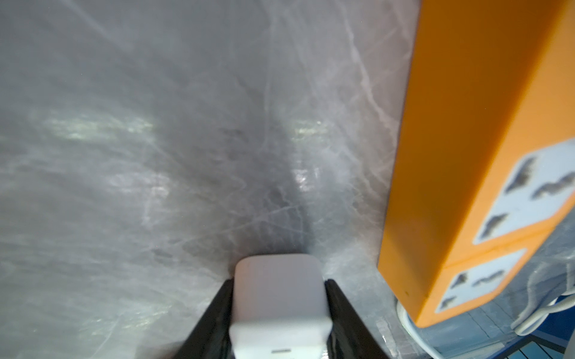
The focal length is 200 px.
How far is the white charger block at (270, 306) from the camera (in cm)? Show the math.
True size ≈ 3.7 cm
Endpoints: (232, 306), (328, 306)
Size in pixels = 328 - 232 = 96 px
Depth = focal length * true size / size in pixels = 200 * 3.7 / 96 = 7.7 cm
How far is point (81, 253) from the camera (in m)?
0.07
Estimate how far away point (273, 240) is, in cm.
9.1
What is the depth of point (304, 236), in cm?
9.4
